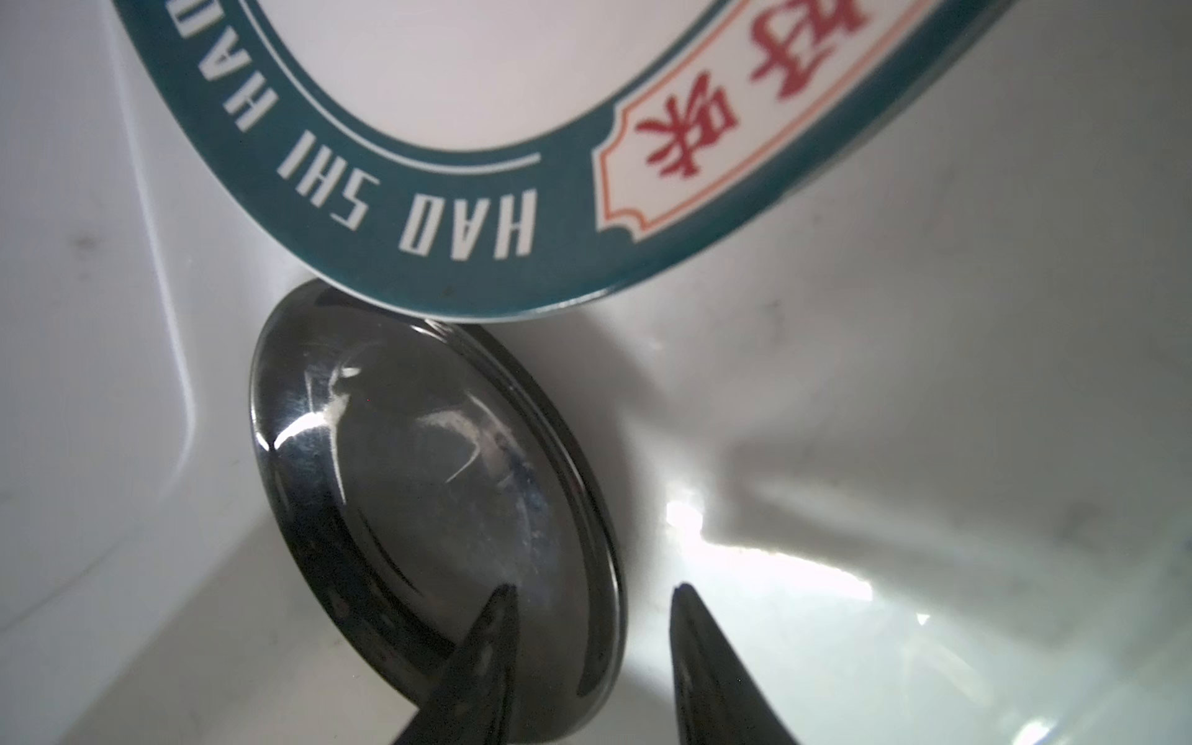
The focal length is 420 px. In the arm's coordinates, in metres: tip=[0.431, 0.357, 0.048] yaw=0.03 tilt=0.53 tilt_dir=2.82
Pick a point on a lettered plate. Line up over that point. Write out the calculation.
Lettered plate: at (490, 159)
Where the gripper would land: (614, 567)
Error right in the image ≈ -0.016 m
Error up in the image ≈ 0.087 m
Image right, in the arm's axes = (cos(yaw), sin(yaw)) = (cos(0.03), sin(0.03)) = (1.000, 0.030)
Image up, in the arm's axes = (-sin(yaw), cos(yaw)) = (-0.030, 1.000)
Move = error right · image right + error up · image up = -0.016 · (1.000, 0.030) + 0.087 · (-0.030, 1.000) = (-0.019, 0.087) m
Goal = tip + move = (0.431, 0.357) + (-0.019, 0.087) = (0.412, 0.444) m
Length of the move = √((-0.019)² + 0.087²) = 0.089 m
Lined up before moving (within 0.02 m)? 0.089 ≥ 0.02, so no
